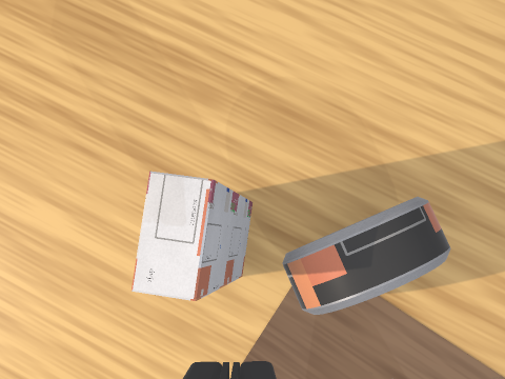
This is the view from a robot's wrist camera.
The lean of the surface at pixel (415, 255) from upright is 63°.
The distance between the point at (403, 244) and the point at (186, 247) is 4 inches.
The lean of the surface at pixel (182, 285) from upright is 90°.
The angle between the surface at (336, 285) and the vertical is 60°.
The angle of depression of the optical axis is 82°.
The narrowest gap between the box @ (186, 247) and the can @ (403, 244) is 1 inch.
